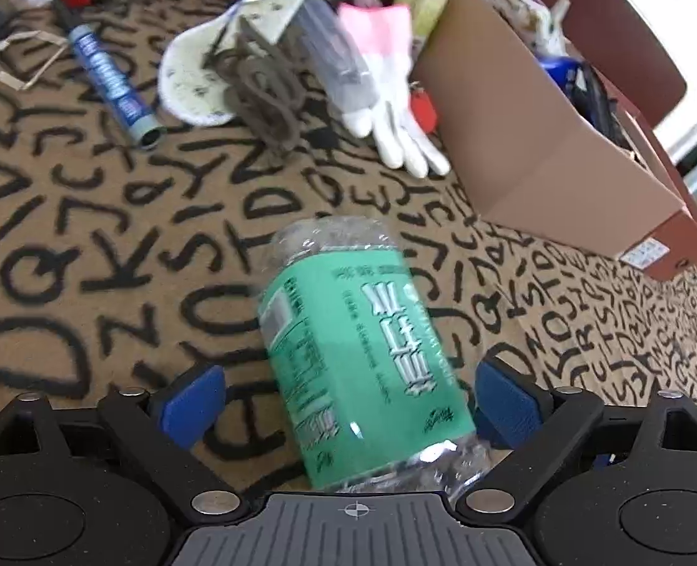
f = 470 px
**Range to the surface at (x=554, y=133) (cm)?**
30.3 cm

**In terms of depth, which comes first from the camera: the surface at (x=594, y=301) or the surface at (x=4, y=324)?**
The surface at (x=4, y=324)

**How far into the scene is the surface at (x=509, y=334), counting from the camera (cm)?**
29.2 cm

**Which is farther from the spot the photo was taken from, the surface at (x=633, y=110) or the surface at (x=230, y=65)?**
The surface at (x=633, y=110)

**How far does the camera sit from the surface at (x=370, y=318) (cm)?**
14.5 cm

